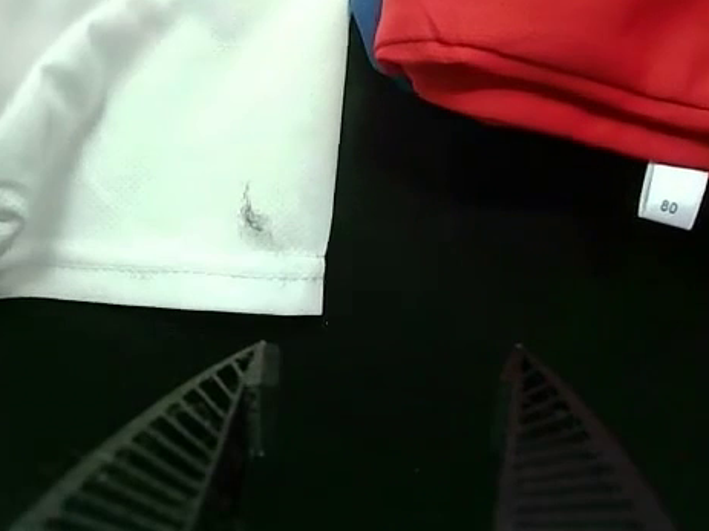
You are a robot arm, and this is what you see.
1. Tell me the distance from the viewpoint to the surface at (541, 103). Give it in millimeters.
About 168 mm
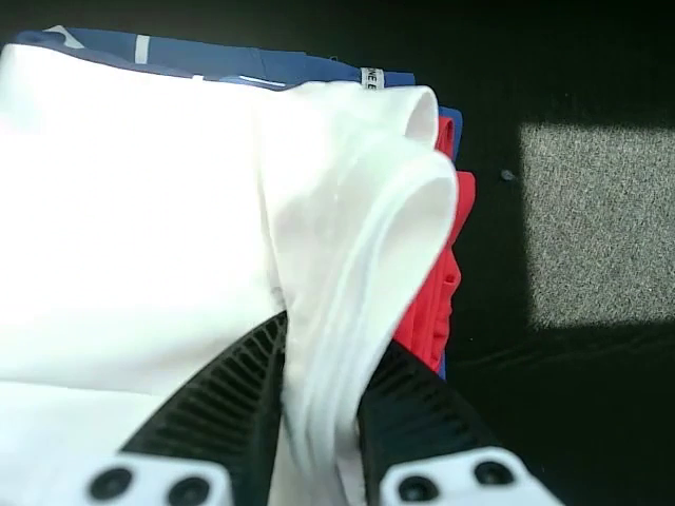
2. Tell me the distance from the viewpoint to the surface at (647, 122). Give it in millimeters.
About 286 mm
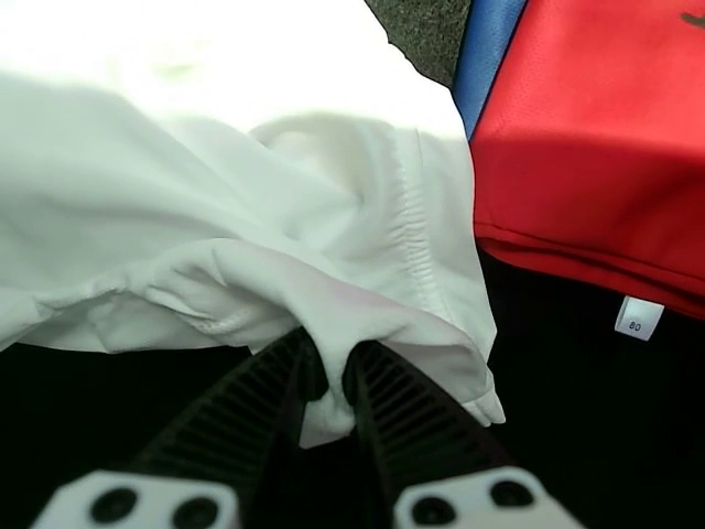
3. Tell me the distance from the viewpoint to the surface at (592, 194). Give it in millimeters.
About 172 mm
